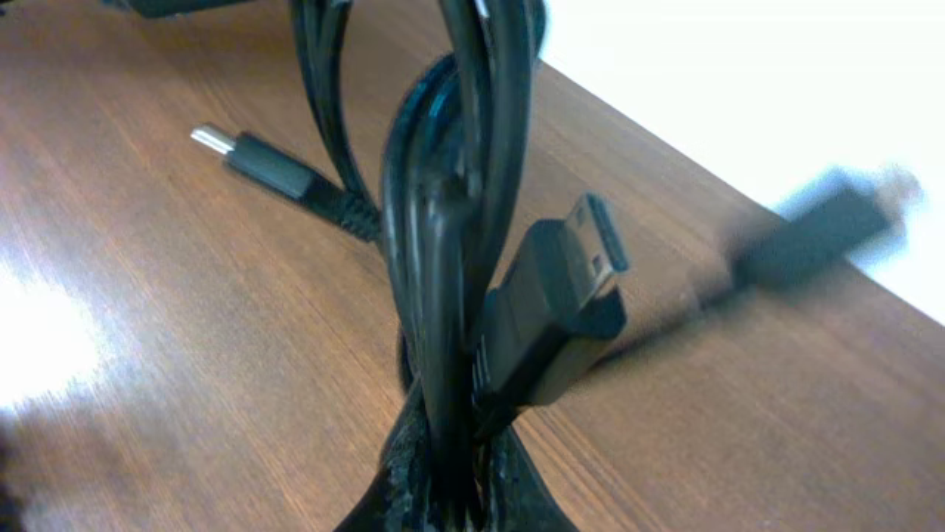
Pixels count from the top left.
Gripper needs to go left or right to reach the plug seen at (552, 312)?
=> right
The plug seen at (552, 312) — depth (cm)?
=> 6.8
